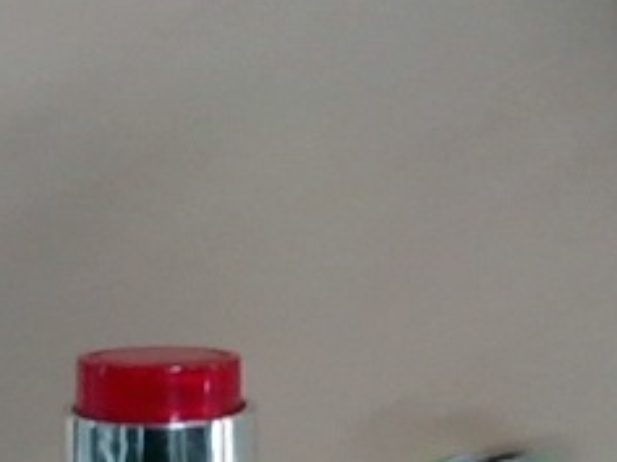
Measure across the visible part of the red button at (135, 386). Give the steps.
Actual size ≈ 2.2 cm
Opposite edges: (77, 386), (239, 386)
Size in pixels = 239 - 77 = 162 px
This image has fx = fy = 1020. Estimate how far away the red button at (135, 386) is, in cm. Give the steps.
Distance from the camera = focal length · actual size / size in pixels = 1020 · 2.2 / 162 = 13.9 cm
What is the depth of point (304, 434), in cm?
48.7
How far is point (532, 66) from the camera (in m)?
0.448
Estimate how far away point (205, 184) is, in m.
0.453
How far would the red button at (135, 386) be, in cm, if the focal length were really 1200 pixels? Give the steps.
Distance from the camera = focal length · actual size / size in pixels = 1200 · 2.2 / 162 = 16.3 cm
